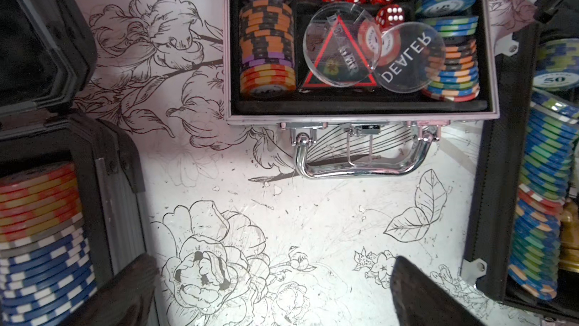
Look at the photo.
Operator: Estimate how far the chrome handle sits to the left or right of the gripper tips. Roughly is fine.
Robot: Right 0.05 m.
